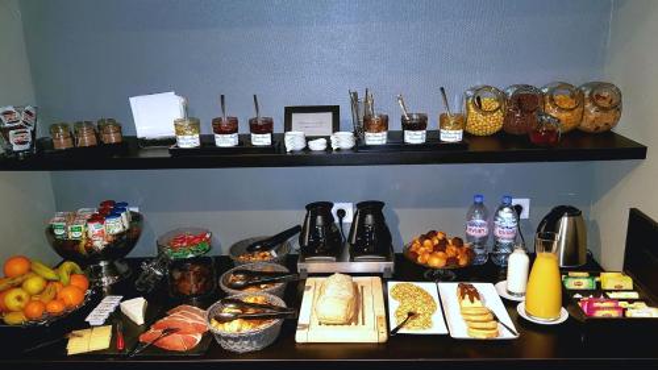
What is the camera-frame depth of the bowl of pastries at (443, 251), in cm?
215.2
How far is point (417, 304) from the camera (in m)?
1.859
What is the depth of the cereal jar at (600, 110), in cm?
202.5
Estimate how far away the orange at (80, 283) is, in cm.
202.7
